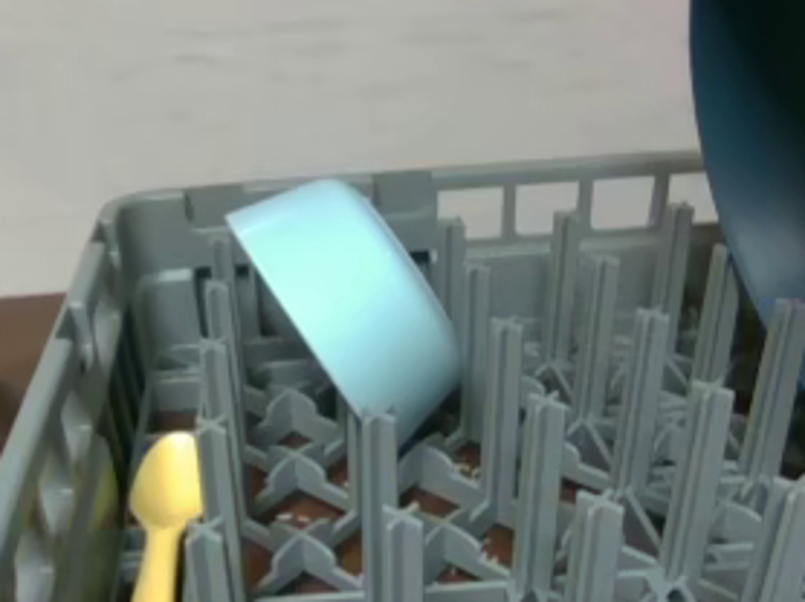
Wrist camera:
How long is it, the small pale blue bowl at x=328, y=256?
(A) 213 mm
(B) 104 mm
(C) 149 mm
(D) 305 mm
(B) 104 mm

